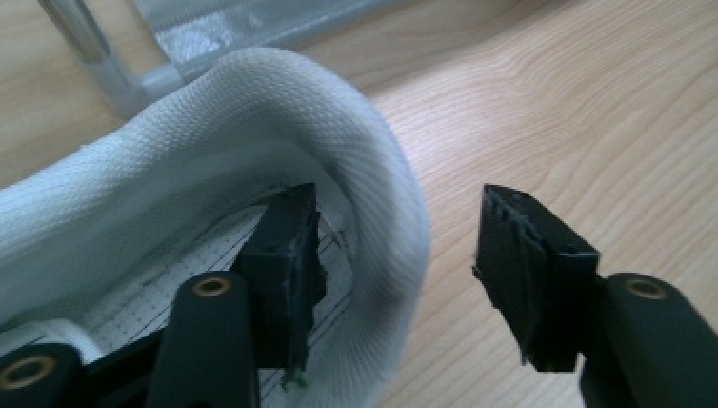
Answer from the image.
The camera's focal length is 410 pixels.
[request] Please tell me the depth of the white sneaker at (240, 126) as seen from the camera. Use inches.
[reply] 5 in.
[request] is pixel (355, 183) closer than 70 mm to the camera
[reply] No.
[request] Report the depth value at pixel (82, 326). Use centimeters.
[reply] 12 cm.
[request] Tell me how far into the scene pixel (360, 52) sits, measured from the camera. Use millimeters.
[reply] 191 mm.
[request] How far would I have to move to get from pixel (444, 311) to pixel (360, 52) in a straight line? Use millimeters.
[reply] 120 mm.
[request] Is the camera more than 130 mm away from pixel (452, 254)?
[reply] Yes.
